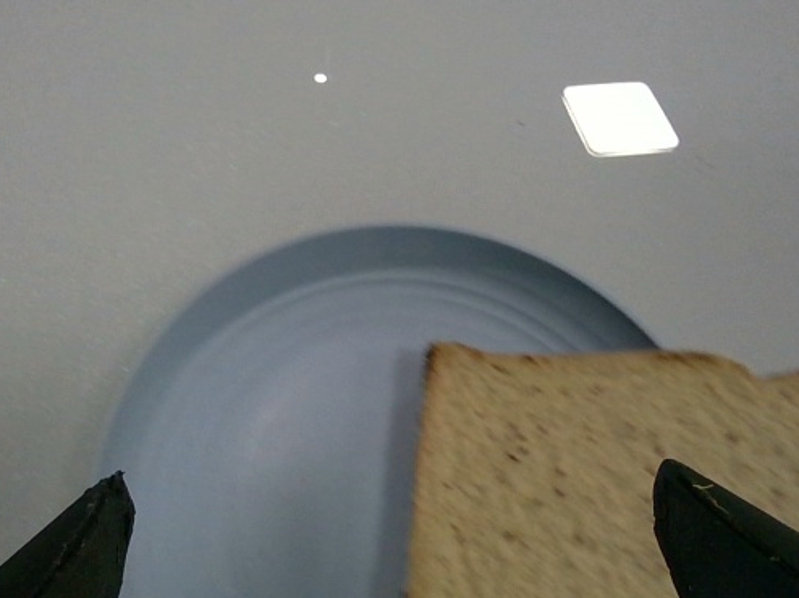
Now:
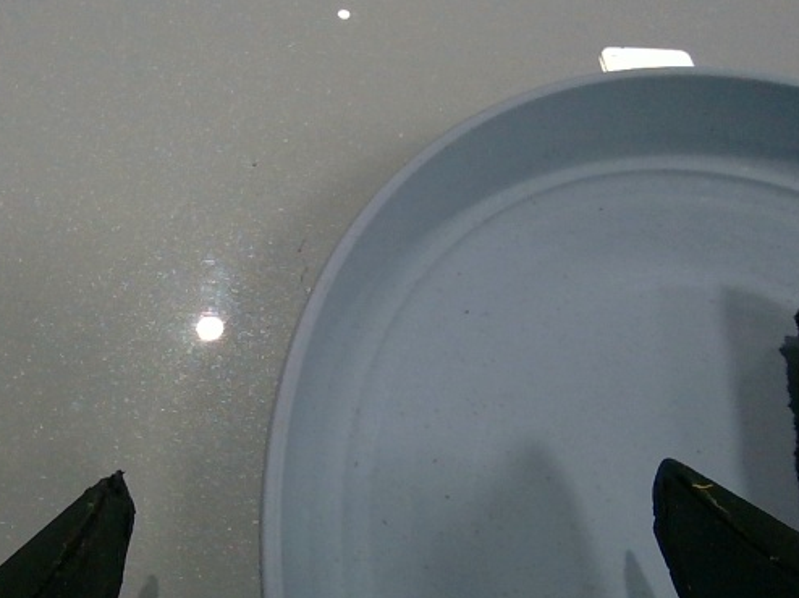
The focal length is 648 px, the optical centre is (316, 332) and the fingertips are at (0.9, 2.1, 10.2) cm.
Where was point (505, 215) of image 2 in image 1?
[265, 318]
